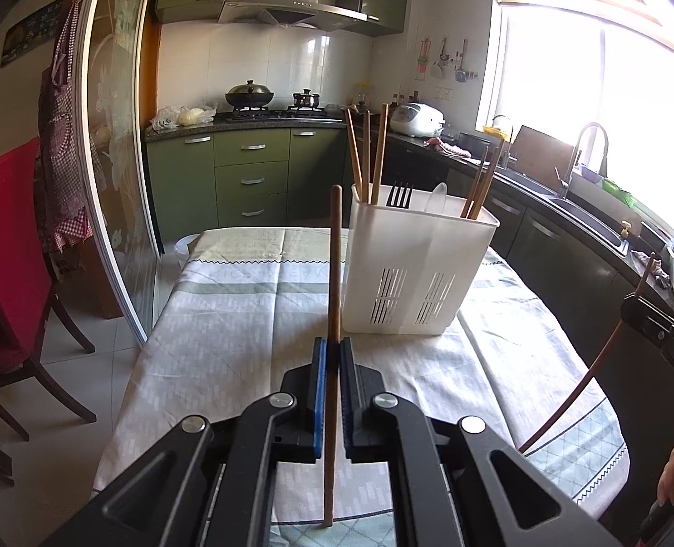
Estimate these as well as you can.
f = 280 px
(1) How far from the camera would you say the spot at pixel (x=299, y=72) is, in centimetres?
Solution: approximately 176.8 cm
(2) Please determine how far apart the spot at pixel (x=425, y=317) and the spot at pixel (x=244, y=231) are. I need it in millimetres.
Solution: approximately 352 mm
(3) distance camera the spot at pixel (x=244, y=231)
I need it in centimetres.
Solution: approximately 49.2 cm
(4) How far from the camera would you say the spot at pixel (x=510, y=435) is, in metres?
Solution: approximately 0.215 m
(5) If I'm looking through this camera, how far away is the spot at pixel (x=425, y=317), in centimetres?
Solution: approximately 30.7 cm
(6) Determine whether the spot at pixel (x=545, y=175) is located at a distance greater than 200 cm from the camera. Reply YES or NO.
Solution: NO
